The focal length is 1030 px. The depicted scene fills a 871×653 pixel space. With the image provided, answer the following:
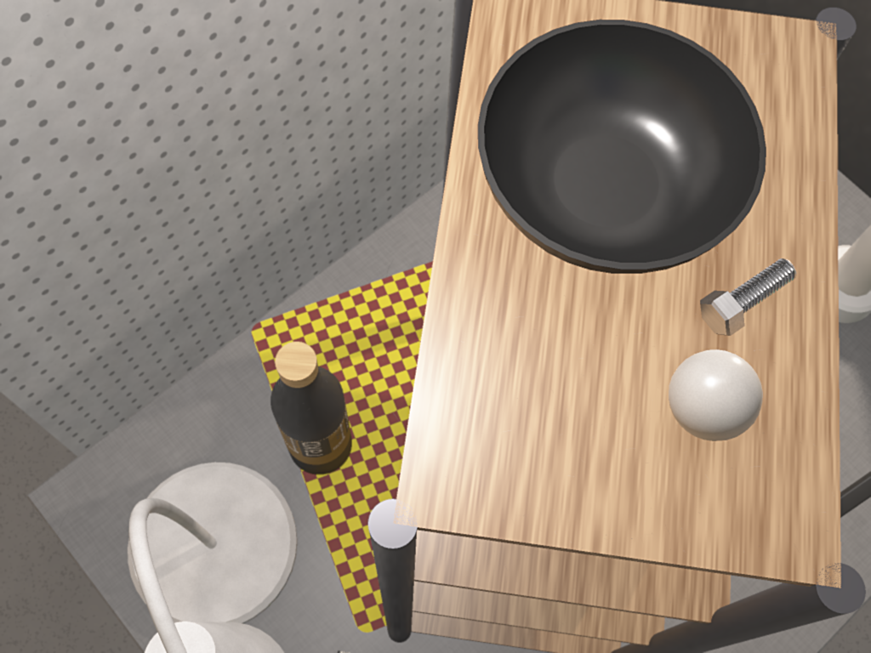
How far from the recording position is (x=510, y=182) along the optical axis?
49.0cm

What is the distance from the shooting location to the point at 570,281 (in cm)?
48.8

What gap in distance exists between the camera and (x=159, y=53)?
117.1 centimetres

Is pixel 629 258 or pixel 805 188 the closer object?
pixel 629 258

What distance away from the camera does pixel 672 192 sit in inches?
19.78

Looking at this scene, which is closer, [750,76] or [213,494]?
[750,76]

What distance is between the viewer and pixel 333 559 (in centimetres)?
92.6

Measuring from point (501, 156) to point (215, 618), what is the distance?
0.56m

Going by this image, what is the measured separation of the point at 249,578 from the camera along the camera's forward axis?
0.90 meters

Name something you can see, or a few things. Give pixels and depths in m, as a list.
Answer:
- bottle [310,411]: 0.803 m
- bolt [743,298]: 0.472 m

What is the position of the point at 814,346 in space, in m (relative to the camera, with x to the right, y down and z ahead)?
(0.177, 0.009, 0.479)

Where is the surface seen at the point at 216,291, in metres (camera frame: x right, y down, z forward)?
(-0.368, -0.059, 1.722)

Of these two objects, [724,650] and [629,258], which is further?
[724,650]

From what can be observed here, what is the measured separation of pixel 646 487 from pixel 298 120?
114.4 centimetres

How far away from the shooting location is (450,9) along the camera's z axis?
156.5 centimetres

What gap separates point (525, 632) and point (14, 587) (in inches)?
46.76

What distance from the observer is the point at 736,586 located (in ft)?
3.04

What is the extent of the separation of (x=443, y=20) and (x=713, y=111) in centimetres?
114.6
